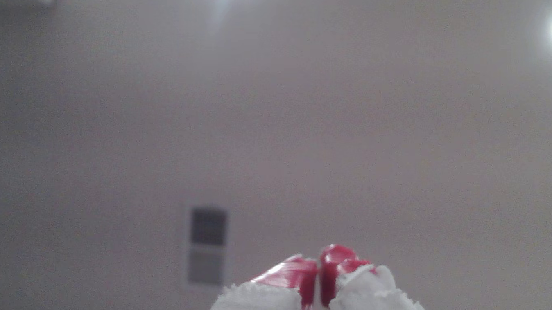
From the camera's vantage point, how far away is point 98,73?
56.47 inches

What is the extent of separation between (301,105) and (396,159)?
1.017 ft

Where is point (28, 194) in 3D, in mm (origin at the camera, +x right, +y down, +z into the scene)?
(-807, 129, 1465)

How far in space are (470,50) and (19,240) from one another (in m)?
1.560

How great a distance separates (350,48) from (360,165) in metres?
0.333

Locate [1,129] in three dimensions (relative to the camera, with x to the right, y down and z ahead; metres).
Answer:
(-0.915, -0.086, 1.459)

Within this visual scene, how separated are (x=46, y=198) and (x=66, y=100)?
0.320 metres

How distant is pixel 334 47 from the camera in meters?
1.402

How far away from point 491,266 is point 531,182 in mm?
292

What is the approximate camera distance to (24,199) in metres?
1.466

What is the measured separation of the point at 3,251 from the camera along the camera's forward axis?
58.26 inches

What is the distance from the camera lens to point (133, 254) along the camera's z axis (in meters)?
1.455

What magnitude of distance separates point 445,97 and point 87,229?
1151 millimetres

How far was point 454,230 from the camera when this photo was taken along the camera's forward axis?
141.0 centimetres

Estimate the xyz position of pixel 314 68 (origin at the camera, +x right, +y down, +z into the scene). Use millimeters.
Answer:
(107, -243, 1408)

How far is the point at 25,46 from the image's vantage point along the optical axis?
1441mm

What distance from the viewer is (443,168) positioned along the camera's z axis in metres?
1.405

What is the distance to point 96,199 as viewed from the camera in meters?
1.453
